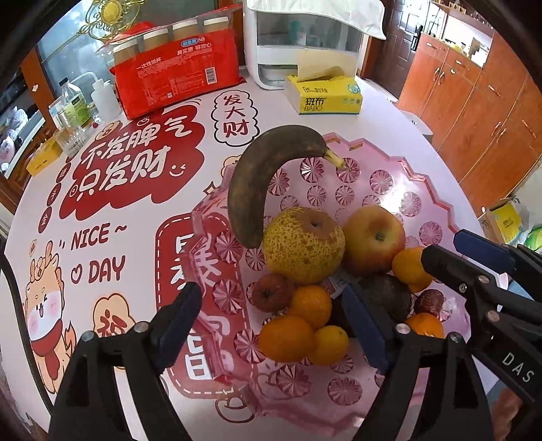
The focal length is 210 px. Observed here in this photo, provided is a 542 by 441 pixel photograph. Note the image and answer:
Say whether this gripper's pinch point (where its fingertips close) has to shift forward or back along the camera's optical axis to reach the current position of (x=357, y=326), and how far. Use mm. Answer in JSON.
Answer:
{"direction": "back", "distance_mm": 41}

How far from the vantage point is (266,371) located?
16.4 cm

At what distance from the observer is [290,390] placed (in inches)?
6.06

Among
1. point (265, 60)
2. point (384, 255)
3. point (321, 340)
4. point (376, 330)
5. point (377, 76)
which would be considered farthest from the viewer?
point (377, 76)

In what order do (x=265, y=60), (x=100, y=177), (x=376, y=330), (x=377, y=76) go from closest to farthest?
(x=376, y=330), (x=100, y=177), (x=265, y=60), (x=377, y=76)

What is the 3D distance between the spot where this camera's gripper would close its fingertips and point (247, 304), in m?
0.07

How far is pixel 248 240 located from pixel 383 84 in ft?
10.46

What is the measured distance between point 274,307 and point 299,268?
0.119ft

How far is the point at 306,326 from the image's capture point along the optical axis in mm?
138

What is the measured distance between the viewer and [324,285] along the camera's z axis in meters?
0.20

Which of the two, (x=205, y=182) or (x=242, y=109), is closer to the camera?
(x=205, y=182)

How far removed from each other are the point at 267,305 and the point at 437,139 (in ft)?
6.46

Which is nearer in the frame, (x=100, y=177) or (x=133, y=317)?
(x=133, y=317)

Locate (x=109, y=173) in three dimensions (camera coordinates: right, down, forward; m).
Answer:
(-0.289, -0.102, 0.284)

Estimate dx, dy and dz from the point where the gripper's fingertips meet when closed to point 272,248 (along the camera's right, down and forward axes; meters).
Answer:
(0.002, -0.020, 0.032)

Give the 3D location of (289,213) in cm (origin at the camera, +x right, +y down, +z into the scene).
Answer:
(1.6, -1.4, 17.0)

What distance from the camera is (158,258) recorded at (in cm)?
21.5

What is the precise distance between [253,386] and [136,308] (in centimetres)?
15.1

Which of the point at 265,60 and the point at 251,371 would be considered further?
the point at 265,60

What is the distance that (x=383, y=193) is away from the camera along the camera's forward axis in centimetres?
21.6

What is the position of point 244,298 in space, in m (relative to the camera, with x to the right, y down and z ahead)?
(-0.021, 0.057, 0.167)

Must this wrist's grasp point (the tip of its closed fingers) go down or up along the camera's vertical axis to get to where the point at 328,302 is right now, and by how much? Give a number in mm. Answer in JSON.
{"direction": "down", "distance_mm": 23}

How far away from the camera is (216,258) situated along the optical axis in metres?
0.16

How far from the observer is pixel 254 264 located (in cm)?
18.7

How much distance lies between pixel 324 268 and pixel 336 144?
138 millimetres

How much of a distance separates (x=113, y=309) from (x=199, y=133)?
30.3cm

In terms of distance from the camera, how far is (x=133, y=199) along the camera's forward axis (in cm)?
25.5
